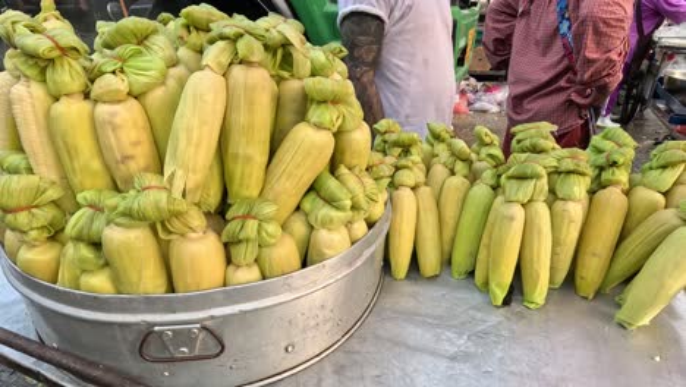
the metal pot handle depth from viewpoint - 82.1 cm
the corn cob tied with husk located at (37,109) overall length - 24.2 cm
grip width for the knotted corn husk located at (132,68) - 6.0 cm
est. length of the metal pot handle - 10.3 cm
